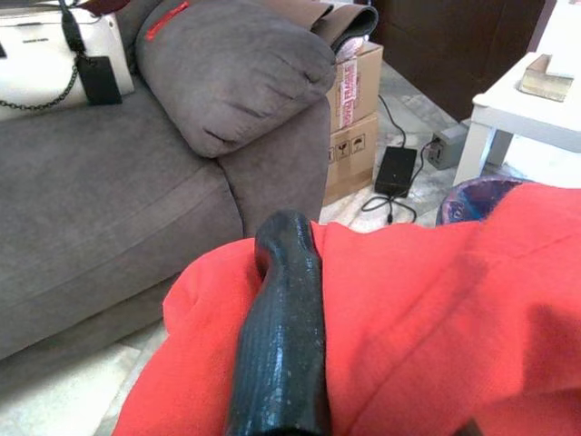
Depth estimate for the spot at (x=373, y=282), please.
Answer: ~65 mm
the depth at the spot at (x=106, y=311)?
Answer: ~689 mm
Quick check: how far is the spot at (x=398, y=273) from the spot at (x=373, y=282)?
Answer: ~5 mm
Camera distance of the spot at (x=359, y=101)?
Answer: ~941 mm
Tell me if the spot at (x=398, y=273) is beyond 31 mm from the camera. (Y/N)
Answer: Y
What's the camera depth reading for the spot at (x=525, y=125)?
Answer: ~797 mm
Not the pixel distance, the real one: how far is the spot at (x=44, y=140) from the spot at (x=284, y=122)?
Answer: ~422 mm
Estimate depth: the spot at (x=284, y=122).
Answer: ~631 mm
